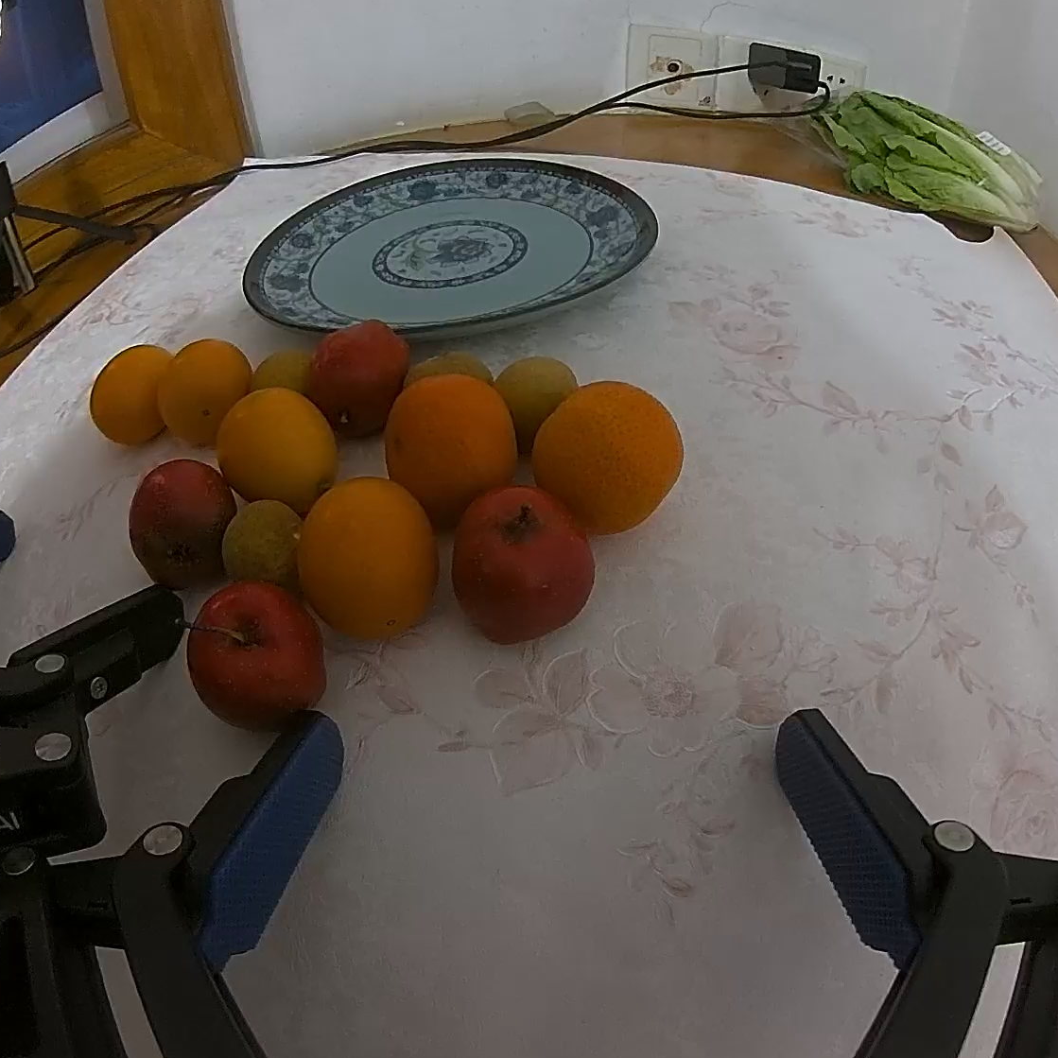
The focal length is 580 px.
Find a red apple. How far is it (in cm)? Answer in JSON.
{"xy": [521, 563], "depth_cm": 11.0}
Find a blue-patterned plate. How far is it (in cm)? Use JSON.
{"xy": [453, 248], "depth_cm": 22.7}
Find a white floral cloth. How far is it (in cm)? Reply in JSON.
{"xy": [558, 917], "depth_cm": 9.6}
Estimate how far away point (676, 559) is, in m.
0.143
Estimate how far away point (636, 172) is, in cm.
30.6
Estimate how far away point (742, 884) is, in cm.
9.9
